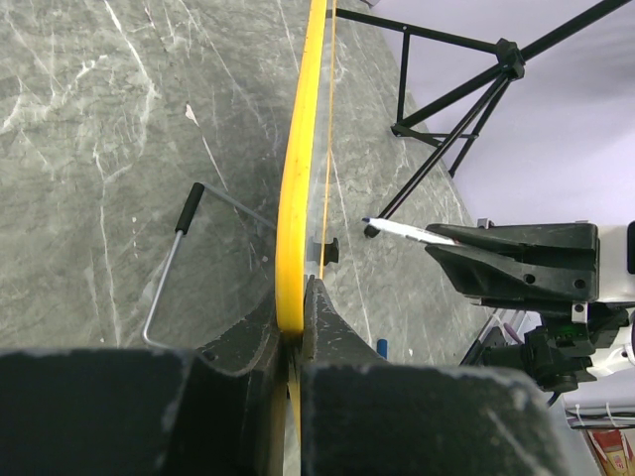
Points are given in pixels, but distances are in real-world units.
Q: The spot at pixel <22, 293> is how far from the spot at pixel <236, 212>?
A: Approx. 18.7 centimeters
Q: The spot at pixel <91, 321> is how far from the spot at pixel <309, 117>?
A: Approx. 23.2 centimeters
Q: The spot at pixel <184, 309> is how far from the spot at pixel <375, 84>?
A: Approx. 58.6 centimeters
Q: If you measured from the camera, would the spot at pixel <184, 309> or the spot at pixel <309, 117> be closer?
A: The spot at pixel <309, 117>
